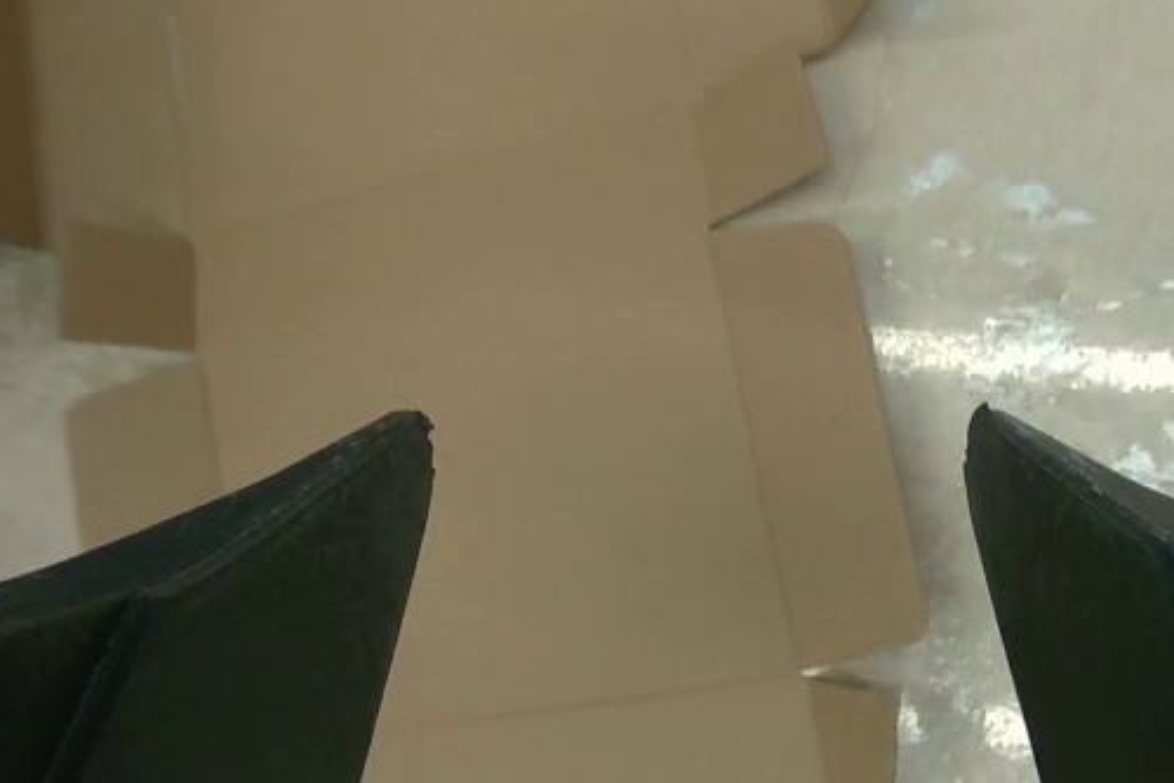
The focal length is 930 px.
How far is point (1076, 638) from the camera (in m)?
0.10
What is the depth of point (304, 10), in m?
0.45
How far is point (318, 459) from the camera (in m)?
0.12
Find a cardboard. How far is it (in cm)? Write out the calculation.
Pixel: (415, 92)
Endpoints: (63, 312), (853, 281)
Apparent span = sqrt((853 - 63)^2 + (312 - 281)^2) = 791 px
True span: about 33.8 cm
Depth = focal length * true span / apparent span = 930 * 33.8 / 791 = 39.7 cm
